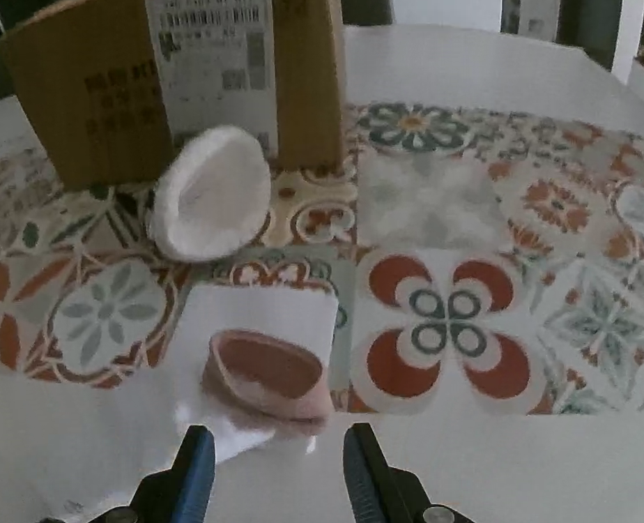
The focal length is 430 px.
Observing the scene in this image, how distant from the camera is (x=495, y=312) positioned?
0.667ft

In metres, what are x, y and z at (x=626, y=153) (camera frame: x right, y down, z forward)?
(0.281, -0.109, 0.315)

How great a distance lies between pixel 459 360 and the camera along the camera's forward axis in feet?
0.610

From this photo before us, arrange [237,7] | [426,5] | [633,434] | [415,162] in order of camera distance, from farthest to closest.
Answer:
[426,5] > [415,162] > [237,7] > [633,434]

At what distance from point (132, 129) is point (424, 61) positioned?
1.126 feet

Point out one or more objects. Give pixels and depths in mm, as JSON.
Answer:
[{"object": "cardboard box", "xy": [188, 67], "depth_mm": 241}, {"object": "round table", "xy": [585, 506], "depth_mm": 131}]

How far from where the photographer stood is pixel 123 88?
0.250 m

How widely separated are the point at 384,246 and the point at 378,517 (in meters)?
0.174

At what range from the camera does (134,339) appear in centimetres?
20.5

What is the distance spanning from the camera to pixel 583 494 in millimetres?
135

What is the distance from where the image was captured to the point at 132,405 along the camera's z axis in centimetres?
17.7

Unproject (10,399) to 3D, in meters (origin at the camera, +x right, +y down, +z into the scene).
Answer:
(-0.170, 0.070, 0.181)

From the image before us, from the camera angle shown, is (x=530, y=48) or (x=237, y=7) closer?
(x=237, y=7)

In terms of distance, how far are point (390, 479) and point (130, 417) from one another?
0.136 m

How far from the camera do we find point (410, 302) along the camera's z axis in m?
0.211

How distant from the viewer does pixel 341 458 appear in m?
0.158

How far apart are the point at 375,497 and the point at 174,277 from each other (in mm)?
184

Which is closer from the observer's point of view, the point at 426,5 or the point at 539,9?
the point at 426,5
